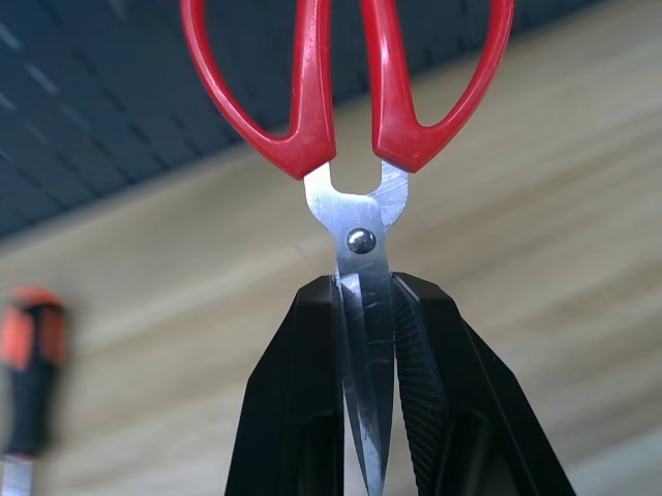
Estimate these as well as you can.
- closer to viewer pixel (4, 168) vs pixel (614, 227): Pixel (614, 227).
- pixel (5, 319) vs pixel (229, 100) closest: Pixel (229, 100).
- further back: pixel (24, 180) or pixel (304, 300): Pixel (24, 180).
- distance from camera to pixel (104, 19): 19.4 cm.
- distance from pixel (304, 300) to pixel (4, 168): 25.0 cm.
